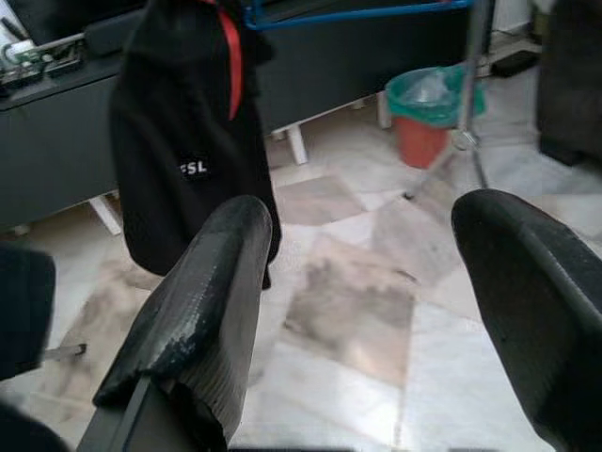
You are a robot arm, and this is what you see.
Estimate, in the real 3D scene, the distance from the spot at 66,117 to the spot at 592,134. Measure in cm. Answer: 142
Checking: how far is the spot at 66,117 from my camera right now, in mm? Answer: 1012
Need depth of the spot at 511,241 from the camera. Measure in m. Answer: 0.07
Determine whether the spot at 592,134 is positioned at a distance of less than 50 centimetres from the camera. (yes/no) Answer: No
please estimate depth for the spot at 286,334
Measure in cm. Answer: 92
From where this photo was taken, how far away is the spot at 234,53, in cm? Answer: 47
